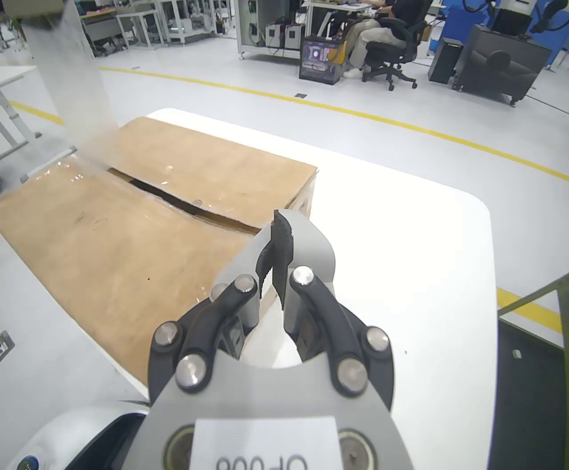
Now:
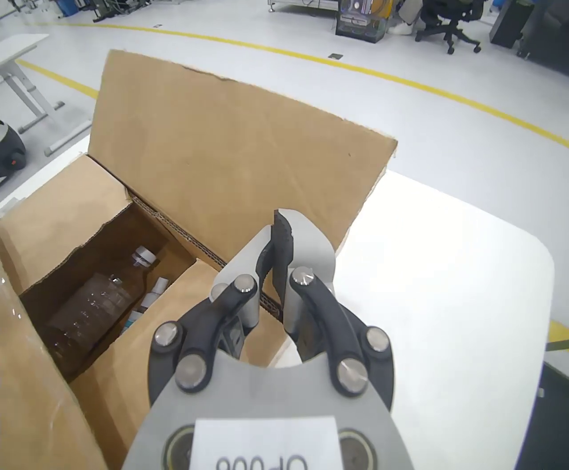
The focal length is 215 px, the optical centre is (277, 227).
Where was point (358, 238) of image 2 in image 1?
[339, 201]
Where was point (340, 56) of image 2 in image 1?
[304, 95]
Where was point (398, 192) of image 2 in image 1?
[363, 171]
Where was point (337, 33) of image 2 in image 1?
[300, 77]
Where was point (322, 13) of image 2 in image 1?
[287, 61]
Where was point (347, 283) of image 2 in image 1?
[335, 230]
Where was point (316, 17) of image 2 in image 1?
[281, 64]
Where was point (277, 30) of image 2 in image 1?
[248, 75]
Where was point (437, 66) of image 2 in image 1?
[385, 101]
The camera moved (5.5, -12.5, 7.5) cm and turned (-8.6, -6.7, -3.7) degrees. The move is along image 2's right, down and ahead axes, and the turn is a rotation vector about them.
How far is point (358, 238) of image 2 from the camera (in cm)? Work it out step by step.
Same point in image 1: (339, 201)
Lens distortion: small
With the camera's turn undone = (339, 201) rotated by (8.6, 6.7, 3.7) degrees = (372, 171)
Shift in y = 171 - 238 = -67 px
Pixels from centre = 171 - 227 = -56 px
Depth = (focal length × move down - pixels from centre × move ahead) / shift = (215 × (-12.5) - (-56) × 7.5) / (-67) = (-2687.5 - (-420)) / (-67) = -2267.5 / (-67) = 33.8 cm
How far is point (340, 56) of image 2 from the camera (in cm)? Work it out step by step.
Same point in image 1: (304, 95)
Lens distortion: too large to triangulate
Depth ≈ 187.8 cm
